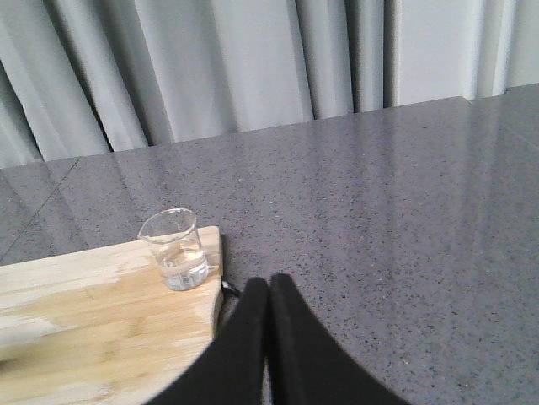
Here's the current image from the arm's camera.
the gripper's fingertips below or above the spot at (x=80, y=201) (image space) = below
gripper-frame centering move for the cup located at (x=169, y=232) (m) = 0.090 to the left; 0.092 down
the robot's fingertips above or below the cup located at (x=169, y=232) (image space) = below
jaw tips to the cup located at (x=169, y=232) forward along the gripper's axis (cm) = 23.9
